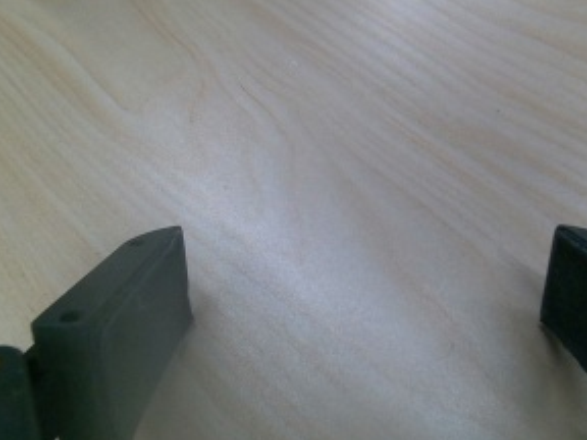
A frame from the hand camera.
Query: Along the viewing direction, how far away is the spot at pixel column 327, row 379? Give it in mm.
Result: ~107 millimeters
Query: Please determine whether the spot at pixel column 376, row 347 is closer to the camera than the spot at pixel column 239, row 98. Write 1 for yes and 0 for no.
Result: 1
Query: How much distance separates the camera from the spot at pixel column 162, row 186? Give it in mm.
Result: ~138 millimeters
